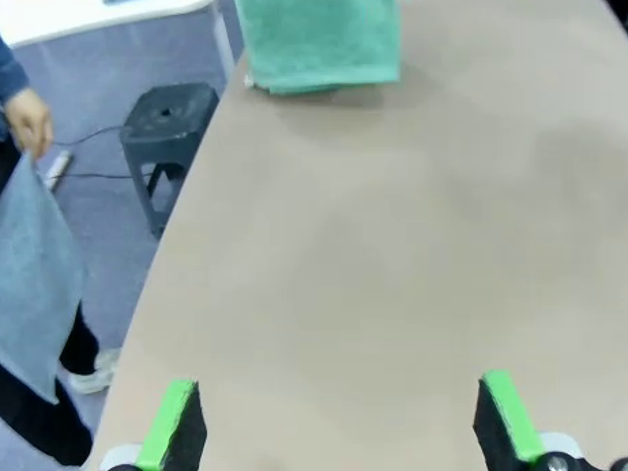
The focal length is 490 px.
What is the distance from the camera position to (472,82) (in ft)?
1.912

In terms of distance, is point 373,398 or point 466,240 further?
point 466,240

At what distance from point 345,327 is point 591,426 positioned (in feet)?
0.710

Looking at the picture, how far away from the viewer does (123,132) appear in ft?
4.513

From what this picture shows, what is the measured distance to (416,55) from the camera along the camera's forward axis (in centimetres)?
63.3

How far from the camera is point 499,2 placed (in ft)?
2.356

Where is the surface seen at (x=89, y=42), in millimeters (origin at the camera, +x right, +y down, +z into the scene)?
(-1418, -1213, 2729)

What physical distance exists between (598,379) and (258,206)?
1.163 feet

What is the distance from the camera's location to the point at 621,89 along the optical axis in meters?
0.556

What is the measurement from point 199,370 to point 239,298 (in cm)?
7.4

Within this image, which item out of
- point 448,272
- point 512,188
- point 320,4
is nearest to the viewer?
point 448,272

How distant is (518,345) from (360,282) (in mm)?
145

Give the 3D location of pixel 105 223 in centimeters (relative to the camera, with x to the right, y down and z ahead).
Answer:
(-78.5, -4.8, 175.2)

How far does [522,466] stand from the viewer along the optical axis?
3.58 inches

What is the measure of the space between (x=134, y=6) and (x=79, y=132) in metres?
1.464

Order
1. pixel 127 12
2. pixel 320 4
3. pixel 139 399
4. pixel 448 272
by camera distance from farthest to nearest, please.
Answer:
pixel 127 12 > pixel 320 4 > pixel 448 272 > pixel 139 399

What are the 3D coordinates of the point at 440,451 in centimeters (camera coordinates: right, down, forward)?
(9.1, 15.7, 32.7)

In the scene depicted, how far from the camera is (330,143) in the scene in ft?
1.765

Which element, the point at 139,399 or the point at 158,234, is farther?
the point at 158,234

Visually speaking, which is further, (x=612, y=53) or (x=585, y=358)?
(x=612, y=53)

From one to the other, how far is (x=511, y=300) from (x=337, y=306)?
15.0 cm

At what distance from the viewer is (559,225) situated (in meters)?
0.435

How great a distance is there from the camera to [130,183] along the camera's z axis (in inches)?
73.66
